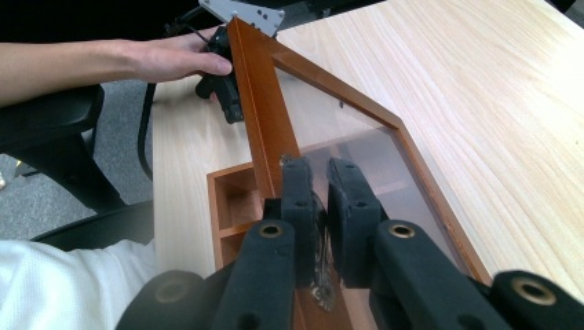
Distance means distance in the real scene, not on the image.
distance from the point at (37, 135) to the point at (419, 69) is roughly 48.2 cm
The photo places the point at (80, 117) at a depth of 35.0 cm.
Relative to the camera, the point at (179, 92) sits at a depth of 44.0 cm.
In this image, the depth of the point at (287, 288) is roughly 5.5 cm.
